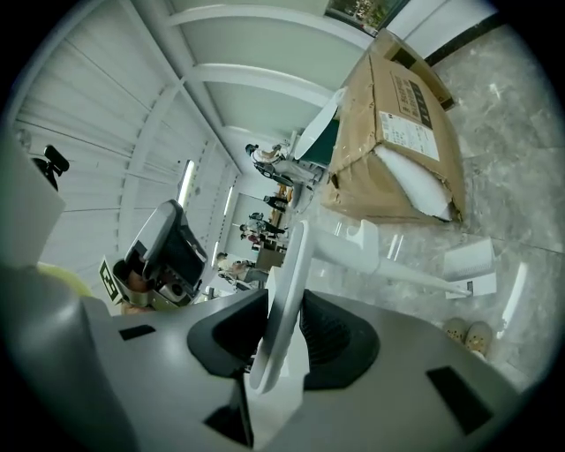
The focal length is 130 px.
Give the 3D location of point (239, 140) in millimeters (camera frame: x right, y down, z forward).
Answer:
(-1154, -2241, 3116)

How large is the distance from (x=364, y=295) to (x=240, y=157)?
4847mm

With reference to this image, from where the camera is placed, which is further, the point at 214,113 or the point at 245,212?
the point at 245,212

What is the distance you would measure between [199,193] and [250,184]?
10.258ft

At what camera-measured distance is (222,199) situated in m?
4.86

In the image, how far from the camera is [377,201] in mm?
438

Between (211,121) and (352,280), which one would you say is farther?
(211,121)

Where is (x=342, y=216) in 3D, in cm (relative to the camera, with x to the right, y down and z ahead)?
(68.7, -9.7, 146.1)

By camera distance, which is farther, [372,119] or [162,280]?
[372,119]

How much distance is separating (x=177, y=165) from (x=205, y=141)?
1079 mm

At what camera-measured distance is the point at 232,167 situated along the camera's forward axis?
15.682 feet

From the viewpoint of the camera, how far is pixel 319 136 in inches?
51.58

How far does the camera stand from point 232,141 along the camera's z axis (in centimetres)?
321.2

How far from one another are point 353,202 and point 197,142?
3392mm

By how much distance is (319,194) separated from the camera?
2366mm

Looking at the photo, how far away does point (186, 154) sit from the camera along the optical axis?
2.25m

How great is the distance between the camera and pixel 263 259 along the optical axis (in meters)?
2.73

